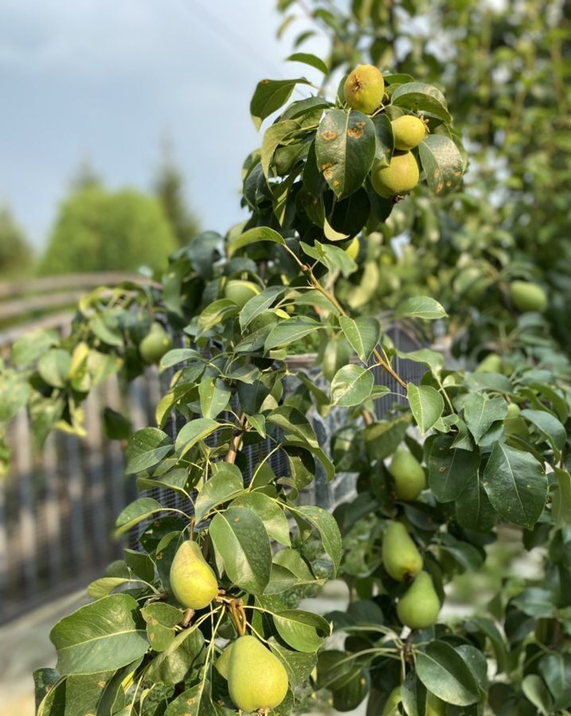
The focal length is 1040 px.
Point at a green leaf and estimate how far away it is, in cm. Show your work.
Position in the image: (99, 636)
Edge pixels: (57, 655), (140, 620)
Apparent span = √((140 - 57)² + (655 - 620)²) = 90 px
Real span ≈ 8.2 cm
Depth = focal length × real span / apparent span = 1040 × 8.2 / 90 = 94.8 cm
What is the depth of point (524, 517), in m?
1.050
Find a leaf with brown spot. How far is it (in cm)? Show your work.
Position in the image: (345, 149)
Edge pixels: (344, 197), (346, 110)
Apparent span = √((346 - 344)² + (197 - 110)²) = 87 px
Real span ≈ 8.6 cm
Depth = focal length × real span / apparent span = 1040 × 8.6 / 87 = 102.8 cm
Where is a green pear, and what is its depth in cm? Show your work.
Position in the image: (255, 676)
Edge pixels: (242, 636), (266, 710)
Apparent span = √((266 - 242)² + (710 - 636)²) = 78 px
Real span ≈ 6.9 cm
Depth = focal length × real span / apparent span = 1040 × 6.9 / 78 = 92.0 cm
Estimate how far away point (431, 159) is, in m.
1.085
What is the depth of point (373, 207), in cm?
115.0
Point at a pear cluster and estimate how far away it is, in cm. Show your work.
Position in the image: (402, 126)
Edge pixels: (360, 64), (409, 190)
Apparent span = √((409 - 360)² + (190 - 64)²) = 135 px
Real span ≈ 13.9 cm
Depth = focal length × real span / apparent span = 1040 × 13.9 / 135 = 107.1 cm
